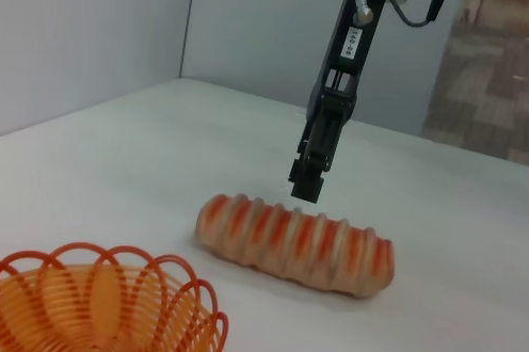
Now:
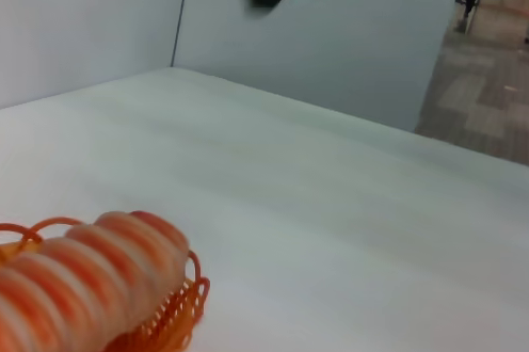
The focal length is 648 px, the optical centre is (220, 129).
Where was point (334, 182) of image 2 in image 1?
[343, 192]
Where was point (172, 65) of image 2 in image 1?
[180, 76]
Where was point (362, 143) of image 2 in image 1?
[369, 149]
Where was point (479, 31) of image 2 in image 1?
[486, 20]
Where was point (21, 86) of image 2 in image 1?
[35, 107]
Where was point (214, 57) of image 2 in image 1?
[222, 66]
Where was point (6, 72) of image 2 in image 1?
[20, 94]
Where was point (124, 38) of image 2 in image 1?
[132, 53]
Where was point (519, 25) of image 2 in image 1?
[527, 12]
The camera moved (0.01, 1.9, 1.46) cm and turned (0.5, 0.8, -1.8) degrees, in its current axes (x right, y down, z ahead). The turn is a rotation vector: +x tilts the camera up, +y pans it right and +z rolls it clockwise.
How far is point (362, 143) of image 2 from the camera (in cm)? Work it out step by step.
In image 1: (369, 149)
Lens distortion: small
Corrected for the turn = (369, 149) rotated by (-0.5, -0.8, 1.8) degrees = (359, 159)
Parallax in y = 159 − 143 = 16 px
Pixels from centre = 159 − 129 = 30 px
Depth = (focal length × move down − pixels from centre × move ahead) ÷ parallax = (648 × 1.9 − 30 × 1.46) ÷ 16 = (1231.2 − 43.8) ÷ 16 = 1187.4 ÷ 16 = 74.2 cm
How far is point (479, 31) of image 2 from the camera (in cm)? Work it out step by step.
In image 1: (486, 20)
Lens distortion: small
Corrected for the turn = (486, 20) rotated by (-0.5, -0.8, 1.8) degrees = (478, 35)
Parallax in y = 35 − 31 = 4 px, too small to triangulate
Estimated depth ≈ 433.3 cm
